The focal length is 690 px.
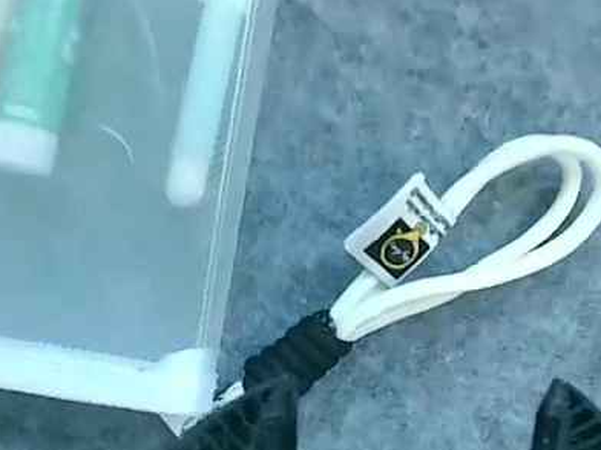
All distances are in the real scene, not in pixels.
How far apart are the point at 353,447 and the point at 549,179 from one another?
0.322 feet

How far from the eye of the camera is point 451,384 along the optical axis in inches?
7.74

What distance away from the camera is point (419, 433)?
19.6cm

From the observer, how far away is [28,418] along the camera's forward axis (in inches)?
8.33

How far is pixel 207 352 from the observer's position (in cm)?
20.2

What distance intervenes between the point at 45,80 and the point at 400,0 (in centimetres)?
11.3

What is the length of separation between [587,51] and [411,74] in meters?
0.053

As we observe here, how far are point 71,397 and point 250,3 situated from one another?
0.425ft

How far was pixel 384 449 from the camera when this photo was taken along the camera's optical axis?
19.7cm

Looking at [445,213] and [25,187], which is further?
[25,187]

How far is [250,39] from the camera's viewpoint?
22.0 centimetres

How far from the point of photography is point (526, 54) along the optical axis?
0.208m

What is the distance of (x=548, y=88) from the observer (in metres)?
0.206

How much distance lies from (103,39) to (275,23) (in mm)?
54

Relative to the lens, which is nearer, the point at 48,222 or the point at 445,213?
the point at 445,213

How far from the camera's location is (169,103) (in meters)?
0.220

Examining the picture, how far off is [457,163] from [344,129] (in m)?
0.036

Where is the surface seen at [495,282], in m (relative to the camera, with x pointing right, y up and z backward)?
(0.055, -0.016, -0.192)

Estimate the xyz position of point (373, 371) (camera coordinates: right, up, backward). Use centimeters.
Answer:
(2.1, -4.3, -20.0)

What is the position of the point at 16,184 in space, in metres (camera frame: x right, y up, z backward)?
(-0.087, 0.012, -0.222)
